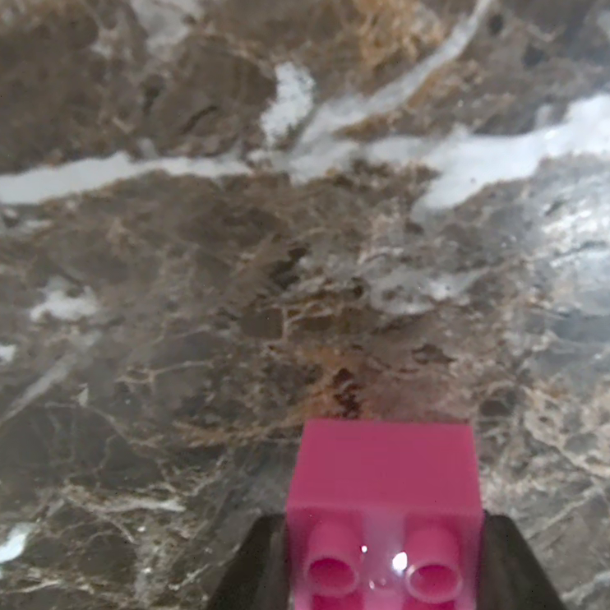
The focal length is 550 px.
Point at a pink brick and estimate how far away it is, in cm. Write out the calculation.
Position in the image: (384, 490)
Opposite edges: (290, 541), (479, 548)
Size in the image = √((479 - 290)² + (548 - 541)²) = 189 px
True size ≈ 3.0 cm
Depth = focal length × true size / size in the image = 550 × 3.0 / 189 = 8.7 cm
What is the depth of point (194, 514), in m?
0.116
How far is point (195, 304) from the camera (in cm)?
9.7
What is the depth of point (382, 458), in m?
0.094
